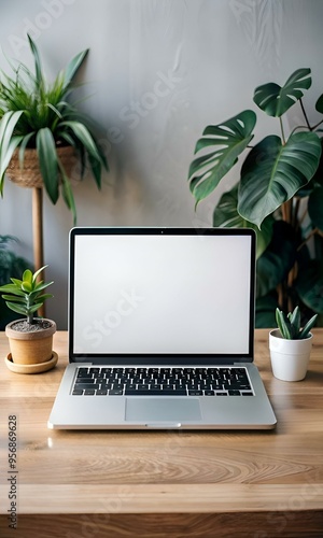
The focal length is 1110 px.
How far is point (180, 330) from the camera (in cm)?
183.5
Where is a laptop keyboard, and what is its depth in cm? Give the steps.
Position in the image: (160, 381)
Endpoints: (74, 381), (249, 381)
Span in the image = 249 - 74 = 175 px
Actual span ≈ 27.7 cm
Depth = focal length × actual span / span in the image = 1110 × 27.7 / 175 = 175.7 cm
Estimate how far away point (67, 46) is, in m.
2.601
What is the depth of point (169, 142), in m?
2.678
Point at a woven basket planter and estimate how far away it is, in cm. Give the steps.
Position in the image: (33, 169)
Endpoints: (6, 174), (76, 158)
Span in the image = √((76 - 6)² + (174 - 158)²) = 72 px
Actual span ≈ 16.1 cm
Depth = focal length × actual span / span in the image = 1110 × 16.1 / 72 = 248.2 cm
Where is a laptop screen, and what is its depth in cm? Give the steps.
Position in the image: (162, 293)
Endpoints: (71, 293), (252, 293)
Span in the image = 252 - 71 = 181 px
Actual span ≈ 30.0 cm
Depth = focal length × actual span / span in the image = 1110 × 30.0 / 181 = 184.0 cm
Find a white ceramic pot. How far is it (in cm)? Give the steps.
Position in the image: (289, 356)
Endpoints: (278, 329), (297, 380)
Span in the image = √((297 - 278)² + (380 - 329)²) = 54 px
Actual span ≈ 8.7 cm
Depth = focal length × actual span / span in the image = 1110 × 8.7 / 54 = 178.8 cm
